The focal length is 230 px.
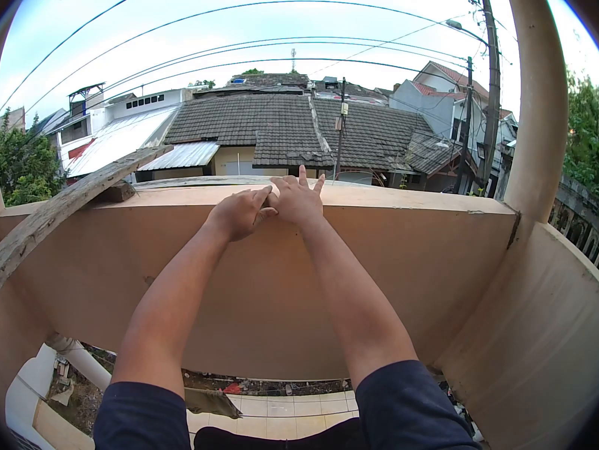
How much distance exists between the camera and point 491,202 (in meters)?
0.59

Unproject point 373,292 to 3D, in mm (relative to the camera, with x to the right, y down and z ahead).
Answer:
(98, 88, 283)

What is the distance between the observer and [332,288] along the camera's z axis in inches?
12.20

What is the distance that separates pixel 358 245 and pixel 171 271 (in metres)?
0.43

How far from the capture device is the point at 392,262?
0.60m

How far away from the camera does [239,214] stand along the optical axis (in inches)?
16.38

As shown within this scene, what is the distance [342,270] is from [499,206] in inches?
28.43

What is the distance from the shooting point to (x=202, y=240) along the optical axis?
351 mm

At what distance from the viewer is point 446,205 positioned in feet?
1.78

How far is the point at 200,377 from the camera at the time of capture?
3.09 metres

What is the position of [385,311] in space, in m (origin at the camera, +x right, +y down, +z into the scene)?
(0.108, 0.109, 0.260)

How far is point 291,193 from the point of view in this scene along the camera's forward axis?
448 millimetres

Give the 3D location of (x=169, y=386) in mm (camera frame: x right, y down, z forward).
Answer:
(-137, 172, 169)

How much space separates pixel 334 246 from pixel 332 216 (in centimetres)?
15.8

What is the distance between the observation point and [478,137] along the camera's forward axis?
2.99 metres
